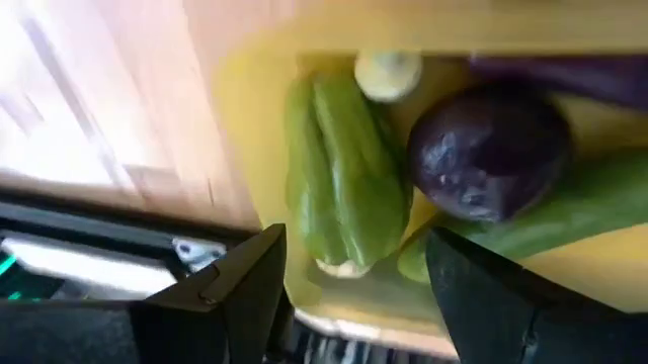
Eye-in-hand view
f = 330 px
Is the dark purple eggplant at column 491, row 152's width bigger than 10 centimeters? no
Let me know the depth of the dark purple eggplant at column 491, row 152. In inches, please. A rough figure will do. approximately 5 inches
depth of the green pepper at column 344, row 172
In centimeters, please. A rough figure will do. approximately 15 centimeters
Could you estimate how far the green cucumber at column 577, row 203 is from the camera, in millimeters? approximately 146 millimeters
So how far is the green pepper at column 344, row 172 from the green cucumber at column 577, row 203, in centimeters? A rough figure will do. approximately 11 centimeters
